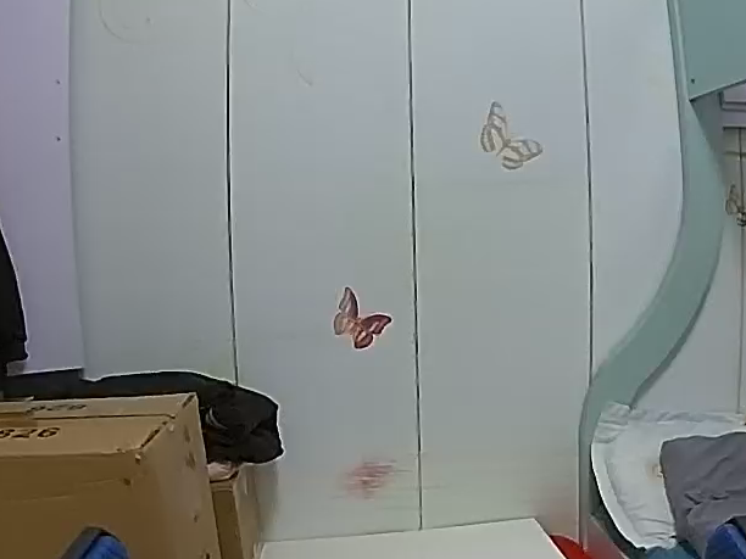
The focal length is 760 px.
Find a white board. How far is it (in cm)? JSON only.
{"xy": [497, 15], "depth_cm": 157.0}
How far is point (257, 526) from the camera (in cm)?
156.9
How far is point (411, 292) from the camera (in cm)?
161.7
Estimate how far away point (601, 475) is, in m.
1.575
